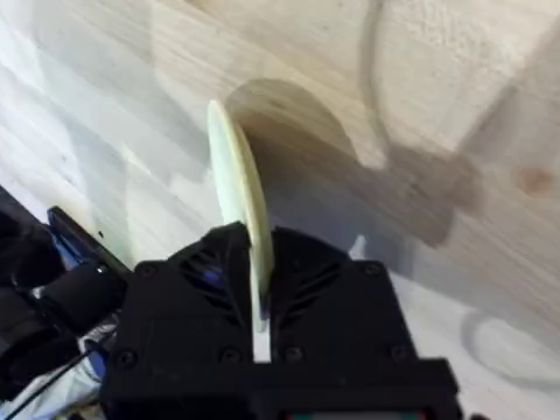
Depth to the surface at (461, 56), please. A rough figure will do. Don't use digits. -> fifteen centimetres
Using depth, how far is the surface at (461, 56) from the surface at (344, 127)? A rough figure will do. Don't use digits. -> six centimetres
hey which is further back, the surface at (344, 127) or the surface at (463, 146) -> the surface at (344, 127)
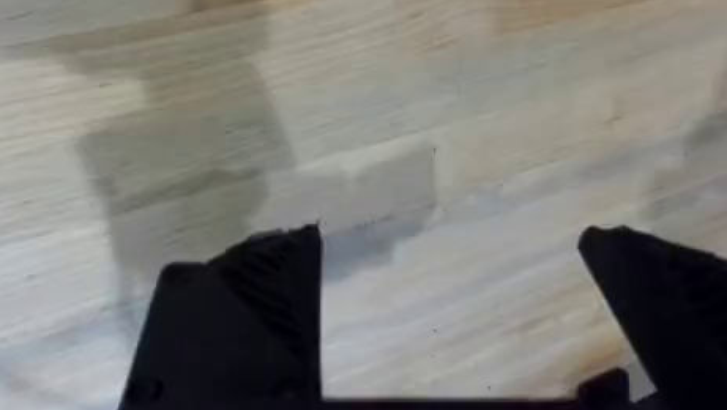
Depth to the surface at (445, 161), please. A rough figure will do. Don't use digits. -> thirty-seven centimetres
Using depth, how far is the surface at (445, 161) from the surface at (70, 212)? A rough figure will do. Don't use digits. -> twenty-two centimetres
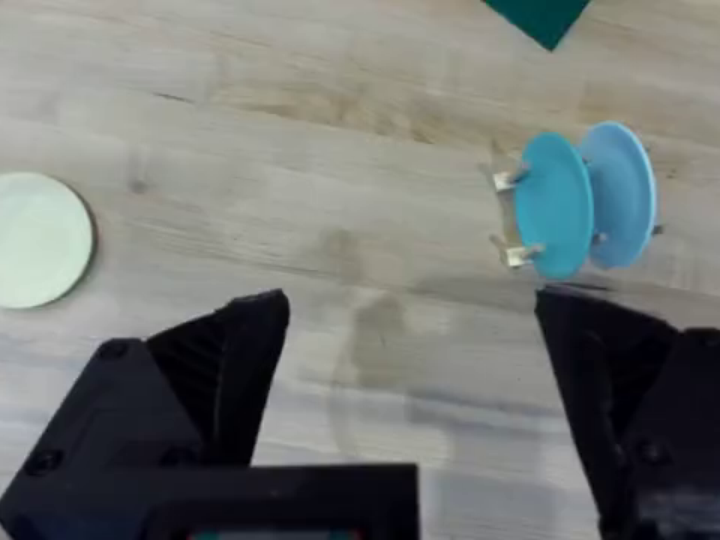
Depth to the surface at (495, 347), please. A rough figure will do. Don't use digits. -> forty-eight centimetres
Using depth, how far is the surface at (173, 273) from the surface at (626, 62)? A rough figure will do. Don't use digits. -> forty-five centimetres
